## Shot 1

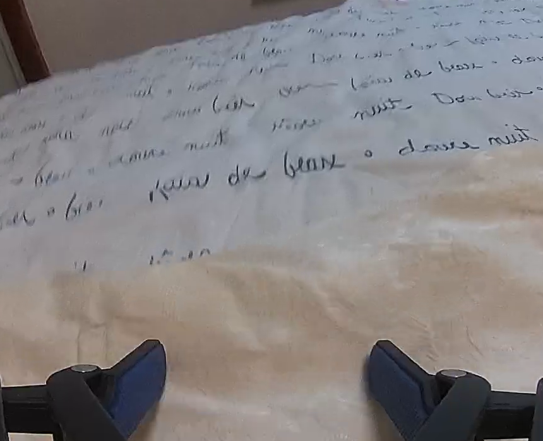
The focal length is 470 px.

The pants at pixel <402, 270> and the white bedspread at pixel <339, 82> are 10.5 in apart.
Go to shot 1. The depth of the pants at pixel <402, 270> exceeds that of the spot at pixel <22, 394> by 3.5 in.
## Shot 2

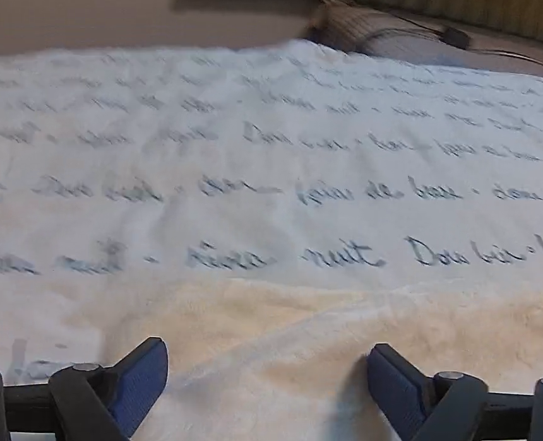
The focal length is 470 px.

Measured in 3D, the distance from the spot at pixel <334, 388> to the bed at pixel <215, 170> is 7.7 in.
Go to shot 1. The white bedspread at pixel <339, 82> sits 15.8 in from the camera.
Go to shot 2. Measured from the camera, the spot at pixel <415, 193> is 12.4 in away.
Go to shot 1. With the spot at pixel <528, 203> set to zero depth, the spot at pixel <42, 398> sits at -4.2 in.
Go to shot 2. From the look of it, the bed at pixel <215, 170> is 12.1 in from the camera.
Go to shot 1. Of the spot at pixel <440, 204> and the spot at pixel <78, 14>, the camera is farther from the spot at pixel <78, 14>.
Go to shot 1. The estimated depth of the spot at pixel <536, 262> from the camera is 6.6 in.
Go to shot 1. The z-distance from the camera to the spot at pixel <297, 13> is 57.0 in.
